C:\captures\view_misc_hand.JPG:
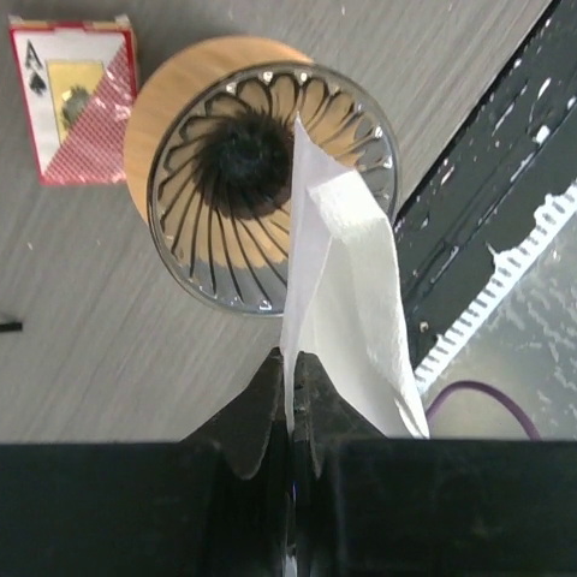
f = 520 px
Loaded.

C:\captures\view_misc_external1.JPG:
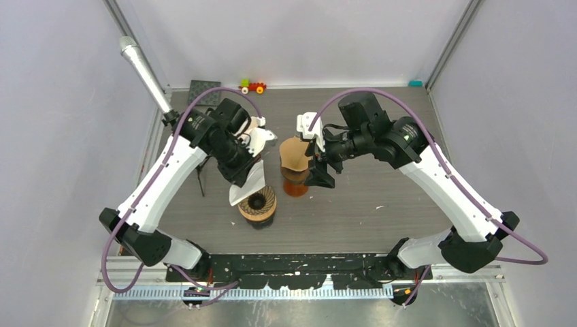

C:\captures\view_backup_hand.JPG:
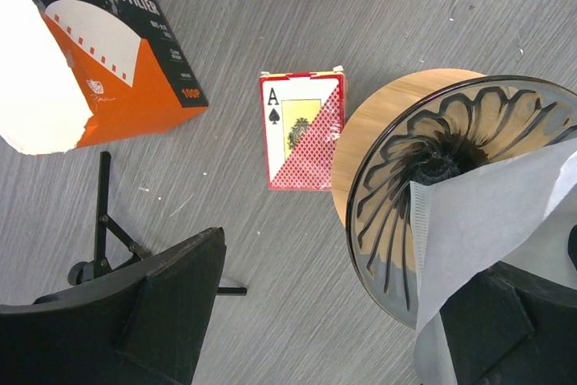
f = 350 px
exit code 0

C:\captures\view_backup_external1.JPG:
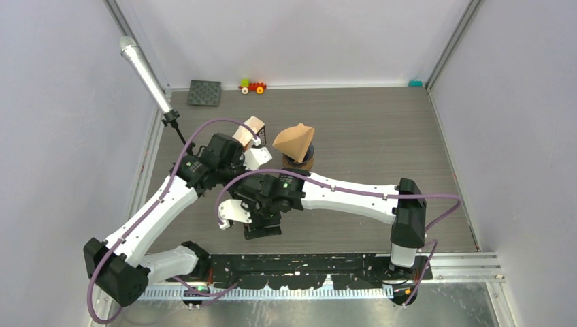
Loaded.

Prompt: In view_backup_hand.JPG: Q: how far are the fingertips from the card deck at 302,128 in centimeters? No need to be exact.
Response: Approximately 14 centimetres.

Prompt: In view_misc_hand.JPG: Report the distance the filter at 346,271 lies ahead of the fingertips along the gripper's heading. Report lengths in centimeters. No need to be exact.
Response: 1 centimetre from the fingertips.

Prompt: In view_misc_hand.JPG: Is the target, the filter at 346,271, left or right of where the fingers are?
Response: That's right.

